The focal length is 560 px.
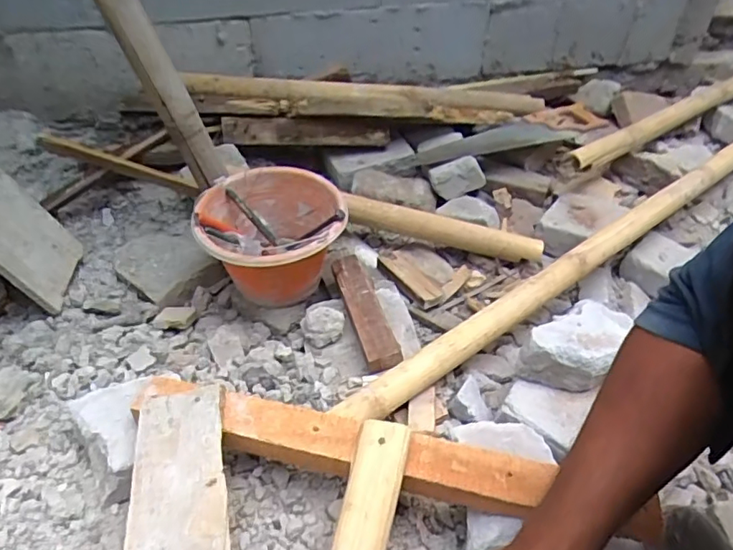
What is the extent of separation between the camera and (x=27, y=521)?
674 millimetres

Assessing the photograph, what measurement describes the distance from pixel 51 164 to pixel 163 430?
94.7 cm

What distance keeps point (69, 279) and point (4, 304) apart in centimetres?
12.1

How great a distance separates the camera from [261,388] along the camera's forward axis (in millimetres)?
856

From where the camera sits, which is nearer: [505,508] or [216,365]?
[505,508]

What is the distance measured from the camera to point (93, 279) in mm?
1103

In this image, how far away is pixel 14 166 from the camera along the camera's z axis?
4.167 feet

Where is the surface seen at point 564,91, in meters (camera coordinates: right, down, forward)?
(0.524, -0.486, 1.474)

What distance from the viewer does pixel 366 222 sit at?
1167mm

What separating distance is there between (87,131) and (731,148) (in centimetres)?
154.5

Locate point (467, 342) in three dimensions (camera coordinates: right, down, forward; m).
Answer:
(0.153, 0.102, 0.842)

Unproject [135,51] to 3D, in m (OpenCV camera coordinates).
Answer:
(-0.417, -0.404, 1.005)

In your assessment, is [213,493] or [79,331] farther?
[79,331]

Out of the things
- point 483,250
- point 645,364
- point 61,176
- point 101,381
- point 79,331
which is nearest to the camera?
point 645,364

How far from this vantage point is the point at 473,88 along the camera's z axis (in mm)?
1432

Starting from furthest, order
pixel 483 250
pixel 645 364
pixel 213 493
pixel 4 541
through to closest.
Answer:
pixel 483 250
pixel 4 541
pixel 213 493
pixel 645 364

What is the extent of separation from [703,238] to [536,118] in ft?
1.491

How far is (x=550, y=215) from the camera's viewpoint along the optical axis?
1.150 meters

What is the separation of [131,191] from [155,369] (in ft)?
1.891

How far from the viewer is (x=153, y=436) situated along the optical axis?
0.642 metres

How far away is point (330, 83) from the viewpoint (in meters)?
1.344

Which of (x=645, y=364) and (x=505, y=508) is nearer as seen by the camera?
(x=645, y=364)

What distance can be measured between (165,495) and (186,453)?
0.157 ft
